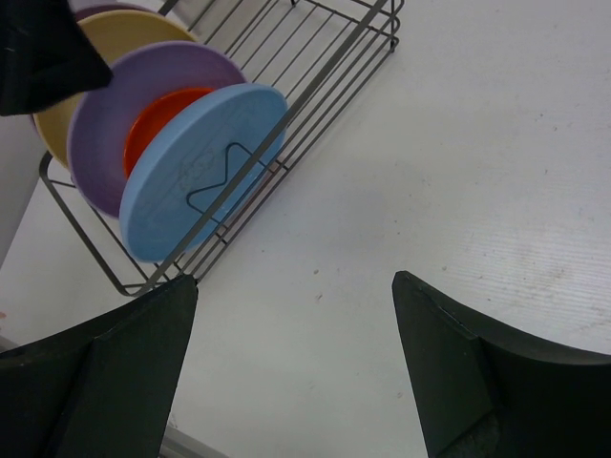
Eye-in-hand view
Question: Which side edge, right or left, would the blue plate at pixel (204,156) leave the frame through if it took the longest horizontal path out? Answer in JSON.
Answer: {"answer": "right"}

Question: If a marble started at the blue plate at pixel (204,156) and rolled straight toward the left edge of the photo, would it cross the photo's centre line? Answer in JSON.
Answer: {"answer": "no"}

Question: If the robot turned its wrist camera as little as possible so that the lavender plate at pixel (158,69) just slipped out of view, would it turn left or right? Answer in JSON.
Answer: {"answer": "right"}

